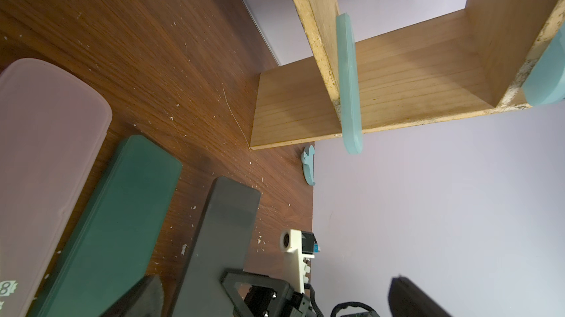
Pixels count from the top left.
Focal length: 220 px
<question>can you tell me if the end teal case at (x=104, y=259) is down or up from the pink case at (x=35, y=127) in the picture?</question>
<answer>down</answer>
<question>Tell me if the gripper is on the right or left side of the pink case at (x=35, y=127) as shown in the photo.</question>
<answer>right</answer>
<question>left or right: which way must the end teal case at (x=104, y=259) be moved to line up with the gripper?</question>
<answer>right</answer>
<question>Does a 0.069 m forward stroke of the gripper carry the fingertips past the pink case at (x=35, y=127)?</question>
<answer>nope</answer>
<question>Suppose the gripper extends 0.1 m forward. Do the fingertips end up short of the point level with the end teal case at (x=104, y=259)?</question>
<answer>nope</answer>
